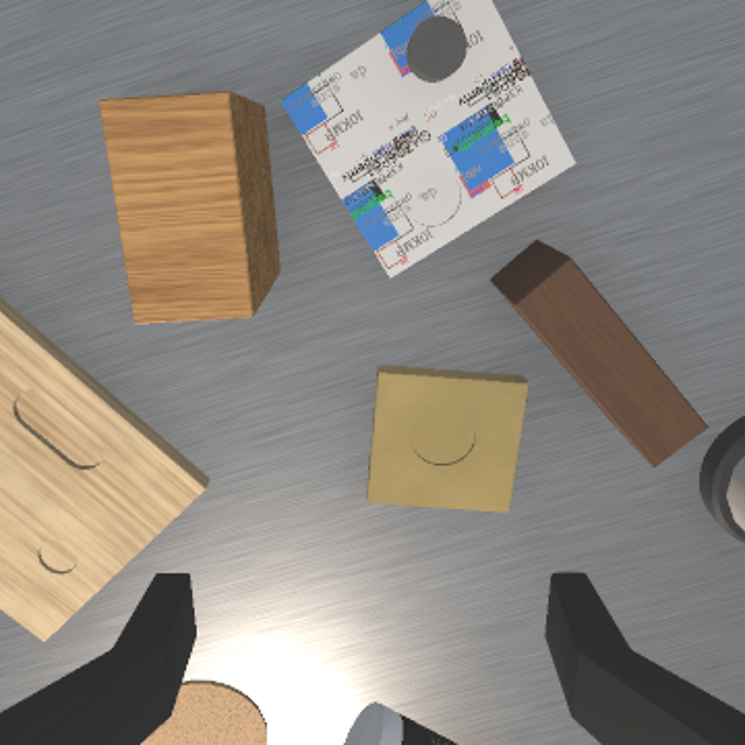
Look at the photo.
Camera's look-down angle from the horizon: 72°
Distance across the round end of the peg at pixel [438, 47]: 0.03 m
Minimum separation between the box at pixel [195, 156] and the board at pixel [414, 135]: 0.01 m
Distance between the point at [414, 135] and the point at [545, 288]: 0.11 m
